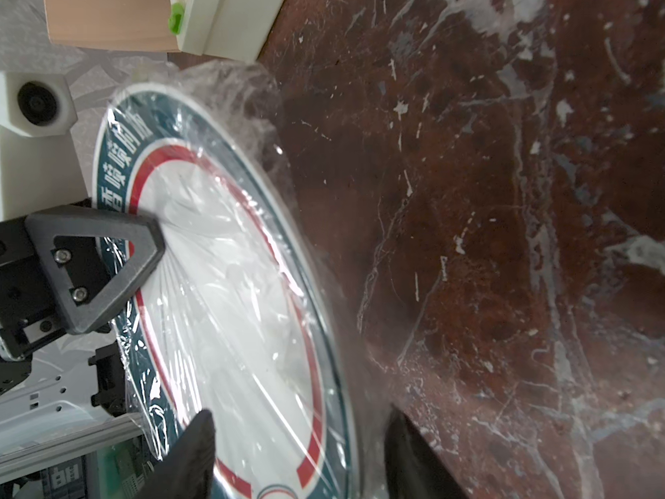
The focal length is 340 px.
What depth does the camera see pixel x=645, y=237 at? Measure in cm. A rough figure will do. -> 13 centimeters
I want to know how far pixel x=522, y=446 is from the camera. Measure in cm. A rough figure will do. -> 17 centimeters
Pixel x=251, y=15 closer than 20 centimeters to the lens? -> no
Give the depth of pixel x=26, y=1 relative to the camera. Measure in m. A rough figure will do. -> 0.53 meters
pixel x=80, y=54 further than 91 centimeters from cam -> no
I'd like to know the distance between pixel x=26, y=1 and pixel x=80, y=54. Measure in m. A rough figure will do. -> 0.10 meters
